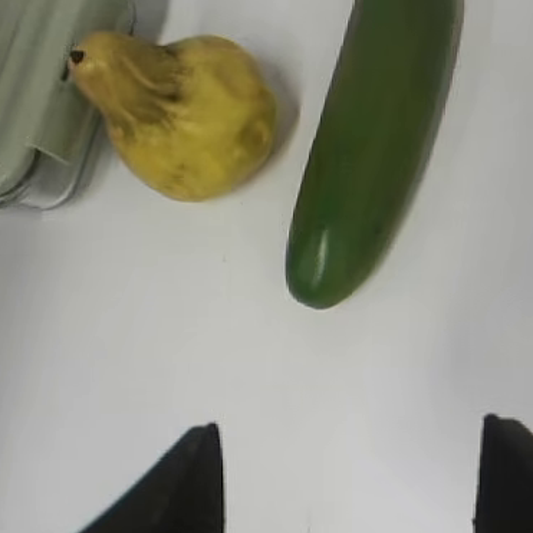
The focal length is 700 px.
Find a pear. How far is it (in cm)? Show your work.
Location: (187, 121)
Opposite edges: (113, 141), (251, 57)
Apparent size = √((251 − 113)² + (141 − 57)²) = 162 px
Actual size ≈ 7.0 cm
Depth = focal length × actual size ÷ apparent size = 700 × 7.0 ÷ 162 = 30.2 cm
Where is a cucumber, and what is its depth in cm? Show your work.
Location: (374, 144)
Opposite edges: (316, 133), (425, 165)
Apparent size = √((425 − 316)² + (165 − 133)²) = 114 px
Actual size ≈ 4.9 cm
Depth = focal length × actual size ÷ apparent size = 700 × 4.9 ÷ 114 = 30.1 cm
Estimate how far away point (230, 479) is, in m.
0.319
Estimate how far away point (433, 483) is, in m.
0.296
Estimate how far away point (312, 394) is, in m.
0.316
